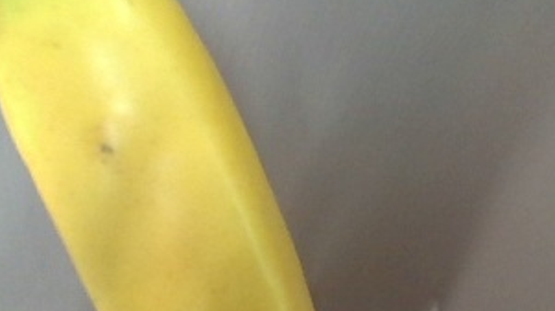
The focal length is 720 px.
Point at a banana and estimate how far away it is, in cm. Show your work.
Pixel: (118, 111)
Edge pixels: (86, 284), (281, 217)
Apparent span = √((281 − 86)² + (284 − 217)²) = 206 px
Real span ≈ 3.3 cm
Depth = focal length × real span / apparent span = 720 × 3.3 / 206 = 11.5 cm
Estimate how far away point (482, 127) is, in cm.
20.3
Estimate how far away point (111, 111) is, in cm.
10.6
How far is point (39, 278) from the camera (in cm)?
19.1
